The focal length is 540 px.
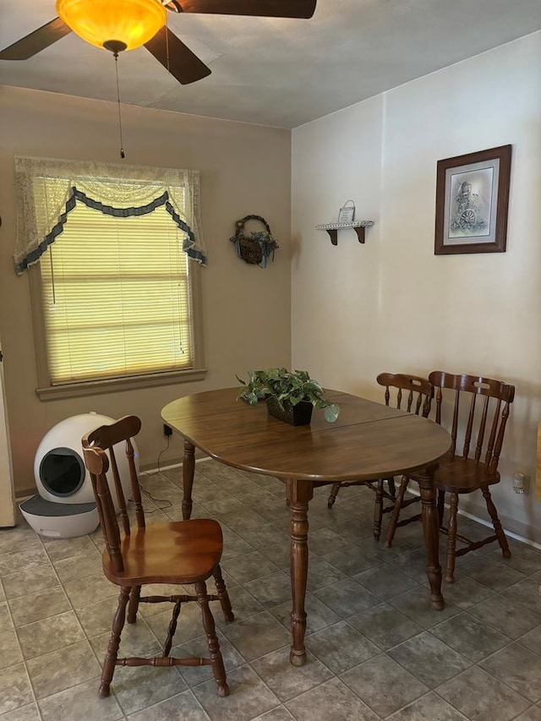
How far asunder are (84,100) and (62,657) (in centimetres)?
315

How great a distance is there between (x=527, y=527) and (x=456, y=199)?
1844mm

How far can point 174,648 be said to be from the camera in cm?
210

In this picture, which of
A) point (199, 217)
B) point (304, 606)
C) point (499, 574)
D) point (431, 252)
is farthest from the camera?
point (199, 217)

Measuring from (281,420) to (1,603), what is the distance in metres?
1.50

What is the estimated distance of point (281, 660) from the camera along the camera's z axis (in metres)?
2.02

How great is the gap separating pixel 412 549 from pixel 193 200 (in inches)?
107

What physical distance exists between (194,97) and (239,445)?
2439 millimetres

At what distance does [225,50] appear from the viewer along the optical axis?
2.67 metres

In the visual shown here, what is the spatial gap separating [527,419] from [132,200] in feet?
9.21

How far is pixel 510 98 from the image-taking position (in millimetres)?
2725

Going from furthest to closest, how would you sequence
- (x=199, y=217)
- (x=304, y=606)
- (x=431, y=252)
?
(x=199, y=217), (x=431, y=252), (x=304, y=606)

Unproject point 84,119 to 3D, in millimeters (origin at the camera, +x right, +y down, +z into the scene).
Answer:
(-1201, -1552, 3455)

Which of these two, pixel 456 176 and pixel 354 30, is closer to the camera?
pixel 354 30

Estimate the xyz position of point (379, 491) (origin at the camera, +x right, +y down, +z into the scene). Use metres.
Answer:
(0.60, 0.72, 2.95)

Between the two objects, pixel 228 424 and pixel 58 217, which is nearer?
pixel 228 424

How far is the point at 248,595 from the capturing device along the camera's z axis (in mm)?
2441

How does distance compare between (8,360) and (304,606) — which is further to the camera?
(8,360)

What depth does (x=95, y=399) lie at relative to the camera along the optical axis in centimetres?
372

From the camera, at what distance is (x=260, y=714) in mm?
1777

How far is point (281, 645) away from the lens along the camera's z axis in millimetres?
2104

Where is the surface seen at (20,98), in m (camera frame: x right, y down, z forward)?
(-1.51, -1.58, 3.24)

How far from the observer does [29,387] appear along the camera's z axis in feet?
11.4
